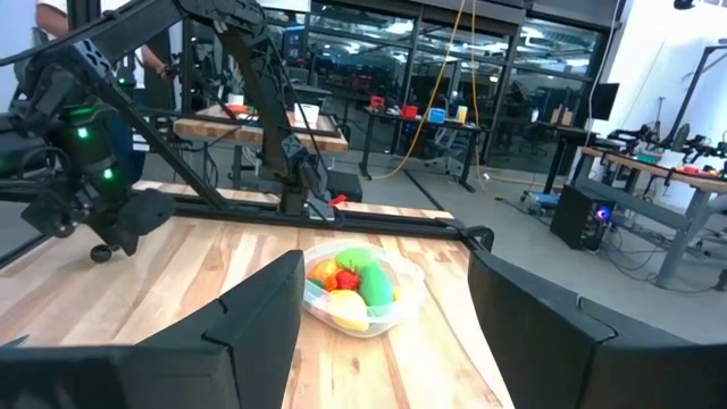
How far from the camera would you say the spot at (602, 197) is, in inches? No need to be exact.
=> 126 inches
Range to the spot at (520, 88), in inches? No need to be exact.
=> 182 inches
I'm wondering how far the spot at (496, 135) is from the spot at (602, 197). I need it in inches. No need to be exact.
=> 73 inches
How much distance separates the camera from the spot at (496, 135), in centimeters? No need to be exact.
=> 481 centimeters
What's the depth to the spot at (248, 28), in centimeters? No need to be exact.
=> 54 centimeters
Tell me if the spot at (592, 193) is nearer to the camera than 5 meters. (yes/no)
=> yes
